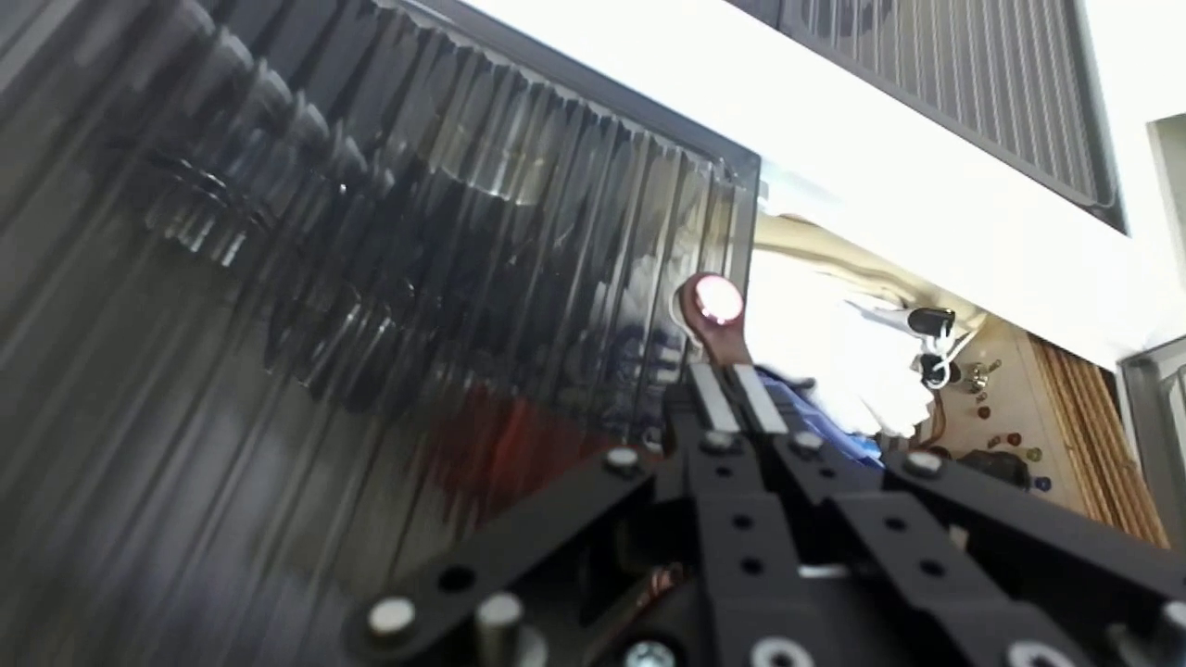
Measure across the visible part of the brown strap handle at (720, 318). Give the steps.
Physical size ≈ 1.7 cm
Edges: (682, 323), (744, 316)
Size in the image = √((744 − 682)² + (323 − 316)²) = 62 px
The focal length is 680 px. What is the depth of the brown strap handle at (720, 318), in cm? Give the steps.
Depth = focal length × physical size / size in the image = 680 × 1.7 / 62 = 18.6 cm
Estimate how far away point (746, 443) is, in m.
0.130
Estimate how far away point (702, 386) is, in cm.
15.6
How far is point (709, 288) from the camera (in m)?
0.180
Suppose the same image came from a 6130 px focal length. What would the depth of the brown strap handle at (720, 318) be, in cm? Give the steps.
Depth = focal length × physical size / size in the image = 6130 × 1.7 / 62 = 168.1 cm
